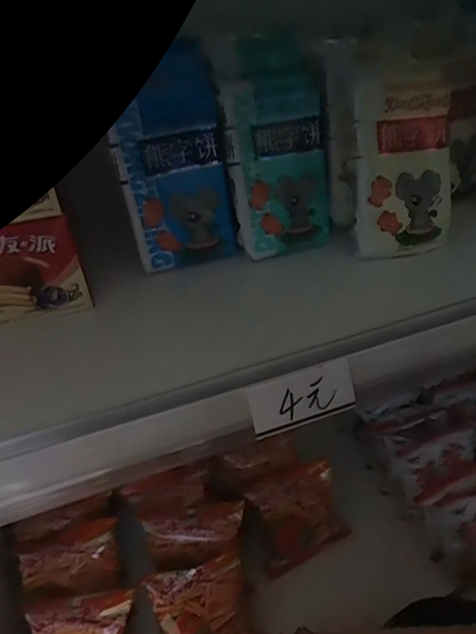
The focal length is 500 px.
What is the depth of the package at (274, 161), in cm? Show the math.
Endpoints: (261, 35), (285, 253)
Physical span ~ 18.5 cm
Span in pixels = sqrt((285 - 261)**2 + (253 - 35)**2) = 219 px
Distance = focal length * physical span / span in pixels = 500 * 18.5 / 219 = 42.2 cm
